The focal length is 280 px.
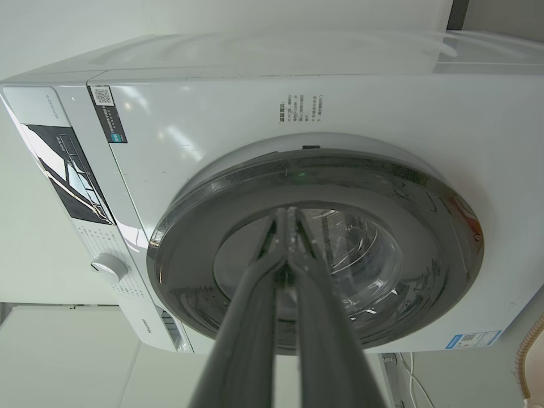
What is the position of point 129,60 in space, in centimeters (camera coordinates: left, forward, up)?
(18.9, 37.2, 19.0)

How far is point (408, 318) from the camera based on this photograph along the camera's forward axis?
0.511 meters

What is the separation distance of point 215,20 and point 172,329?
784mm

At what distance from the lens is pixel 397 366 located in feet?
4.275

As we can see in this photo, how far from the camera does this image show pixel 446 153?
346mm

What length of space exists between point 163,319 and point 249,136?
1.469 ft

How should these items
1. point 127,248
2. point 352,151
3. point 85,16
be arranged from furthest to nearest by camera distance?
point 85,16 → point 127,248 → point 352,151

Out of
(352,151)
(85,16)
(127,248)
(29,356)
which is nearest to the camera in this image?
(352,151)

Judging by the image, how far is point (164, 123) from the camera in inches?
12.70

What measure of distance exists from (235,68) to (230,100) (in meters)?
0.046

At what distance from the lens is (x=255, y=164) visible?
0.289 meters

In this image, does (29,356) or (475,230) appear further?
(29,356)

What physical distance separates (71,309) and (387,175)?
199.0cm

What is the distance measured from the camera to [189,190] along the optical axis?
321mm

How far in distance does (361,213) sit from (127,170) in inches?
12.04

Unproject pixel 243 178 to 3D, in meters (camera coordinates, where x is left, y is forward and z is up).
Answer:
(0.031, 0.298, 0.027)

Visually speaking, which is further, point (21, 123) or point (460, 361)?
point (460, 361)

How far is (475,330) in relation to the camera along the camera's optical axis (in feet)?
2.038

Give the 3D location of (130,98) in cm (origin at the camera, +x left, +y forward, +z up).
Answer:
(15.3, 30.6, 11.5)

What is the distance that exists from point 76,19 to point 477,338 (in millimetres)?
1360

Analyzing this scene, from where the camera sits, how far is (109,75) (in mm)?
311

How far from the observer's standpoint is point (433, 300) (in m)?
0.470
